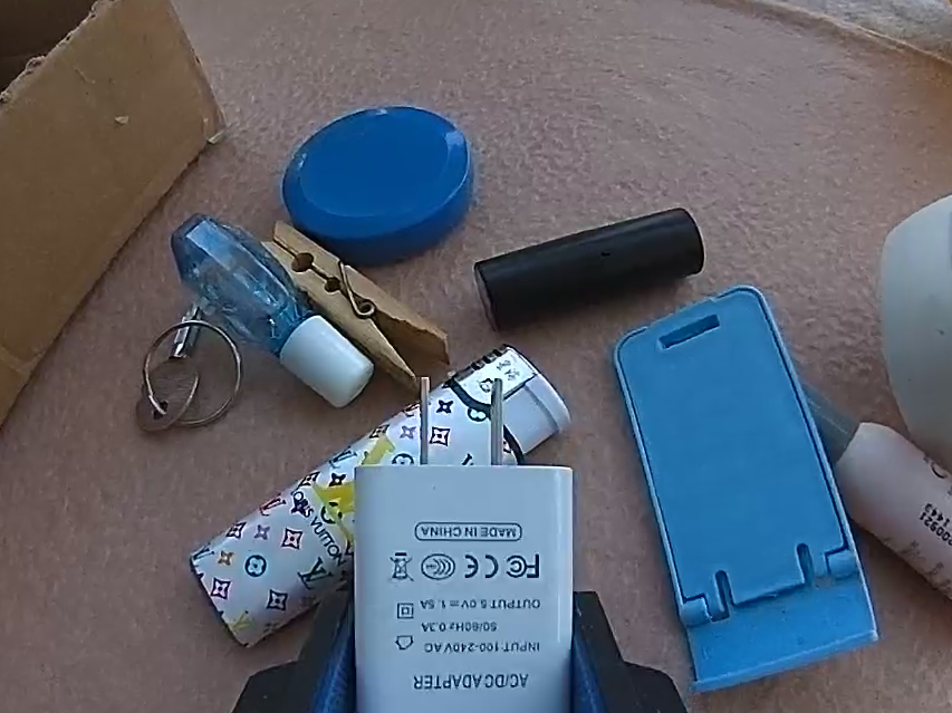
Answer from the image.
What's the actual width across the black cylinder, in millimetres? 16
How long would a straight line from the blue lid at (x=376, y=184) to the black cylinder at (x=631, y=254) be, in millimetres? 65
